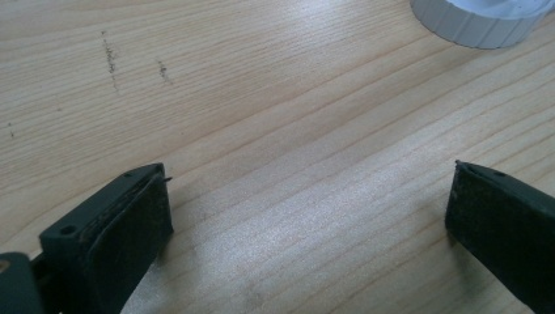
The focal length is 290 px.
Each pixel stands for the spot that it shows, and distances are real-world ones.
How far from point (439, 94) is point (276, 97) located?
6.9 cm

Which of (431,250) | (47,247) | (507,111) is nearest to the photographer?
(47,247)

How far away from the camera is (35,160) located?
0.357ft

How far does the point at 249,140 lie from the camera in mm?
112

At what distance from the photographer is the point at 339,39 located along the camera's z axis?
136mm

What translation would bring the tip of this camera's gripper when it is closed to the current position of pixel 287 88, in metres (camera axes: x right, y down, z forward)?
(-0.005, -0.037, 0.010)

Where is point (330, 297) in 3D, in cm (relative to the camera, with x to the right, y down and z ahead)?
(1.6, 4.3, 8.7)

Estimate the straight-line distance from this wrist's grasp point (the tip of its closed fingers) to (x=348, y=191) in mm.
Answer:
20

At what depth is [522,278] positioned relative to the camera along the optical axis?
0.208 ft

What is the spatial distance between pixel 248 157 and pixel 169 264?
45 mm

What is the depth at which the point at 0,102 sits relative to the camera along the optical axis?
0.121 meters

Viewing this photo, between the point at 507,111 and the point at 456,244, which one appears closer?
the point at 456,244

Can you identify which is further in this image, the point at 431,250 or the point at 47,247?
the point at 431,250

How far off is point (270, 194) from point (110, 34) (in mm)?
115

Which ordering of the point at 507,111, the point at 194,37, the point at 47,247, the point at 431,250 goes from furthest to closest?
the point at 194,37
the point at 507,111
the point at 431,250
the point at 47,247

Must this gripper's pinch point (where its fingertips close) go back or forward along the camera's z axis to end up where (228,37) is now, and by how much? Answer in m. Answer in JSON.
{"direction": "forward", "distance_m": 0.024}

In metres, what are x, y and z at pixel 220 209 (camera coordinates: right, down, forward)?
(-0.020, 0.018, 0.100)

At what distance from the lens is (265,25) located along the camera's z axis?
5.54 inches

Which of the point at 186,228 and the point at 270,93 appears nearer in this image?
the point at 186,228

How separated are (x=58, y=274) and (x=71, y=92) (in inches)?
3.86

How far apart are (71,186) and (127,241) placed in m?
0.055

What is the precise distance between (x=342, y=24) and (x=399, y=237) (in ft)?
0.342

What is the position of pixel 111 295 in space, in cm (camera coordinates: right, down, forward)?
(-3.7, 3.1, 6.3)

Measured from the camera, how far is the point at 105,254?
6.0 centimetres

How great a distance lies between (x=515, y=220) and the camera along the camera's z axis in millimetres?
63

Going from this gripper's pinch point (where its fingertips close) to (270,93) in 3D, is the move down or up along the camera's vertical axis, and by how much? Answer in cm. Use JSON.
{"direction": "up", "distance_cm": 3.5}

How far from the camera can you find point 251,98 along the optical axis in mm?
121
